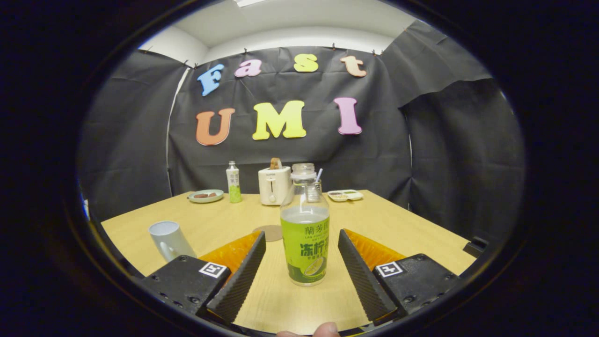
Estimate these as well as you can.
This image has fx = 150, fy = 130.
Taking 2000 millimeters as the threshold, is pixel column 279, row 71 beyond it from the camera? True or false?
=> False.
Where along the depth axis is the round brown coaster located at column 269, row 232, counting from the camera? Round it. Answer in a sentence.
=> The round brown coaster located at column 269, row 232 has a depth from the camera of 37 centimeters.
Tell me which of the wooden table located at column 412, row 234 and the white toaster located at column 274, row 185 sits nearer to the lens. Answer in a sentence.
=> Between the wooden table located at column 412, row 234 and the white toaster located at column 274, row 185, the one more in the foreground is the wooden table.
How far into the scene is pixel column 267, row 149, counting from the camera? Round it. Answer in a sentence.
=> The camera sees pixel column 267, row 149 at a depth of 90 centimeters.
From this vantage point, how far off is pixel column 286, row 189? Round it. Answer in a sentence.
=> From where the picture was taken, pixel column 286, row 189 is about 62 centimeters away.
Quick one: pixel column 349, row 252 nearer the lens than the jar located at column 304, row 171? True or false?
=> True.
